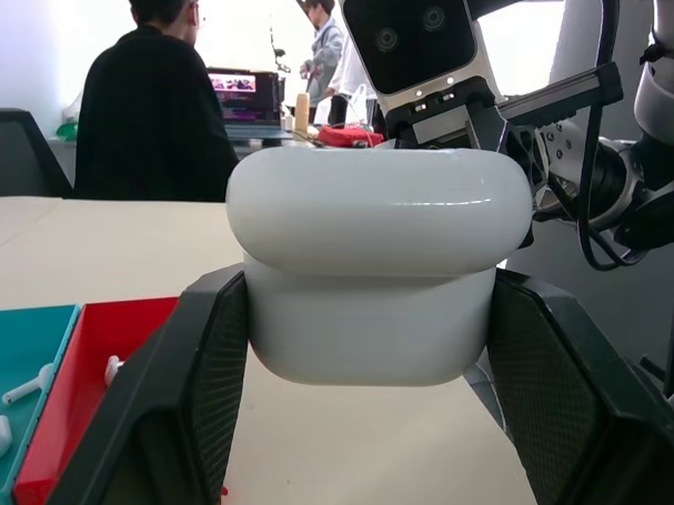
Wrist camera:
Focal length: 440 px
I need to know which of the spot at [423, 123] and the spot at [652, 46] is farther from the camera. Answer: The spot at [652, 46].
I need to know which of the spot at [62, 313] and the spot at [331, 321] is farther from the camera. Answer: The spot at [62, 313].
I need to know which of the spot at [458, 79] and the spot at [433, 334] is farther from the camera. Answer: The spot at [458, 79].
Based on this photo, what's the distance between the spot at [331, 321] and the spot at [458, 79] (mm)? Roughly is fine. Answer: Approx. 122 mm.
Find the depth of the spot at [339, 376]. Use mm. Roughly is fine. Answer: Approx. 91 mm.
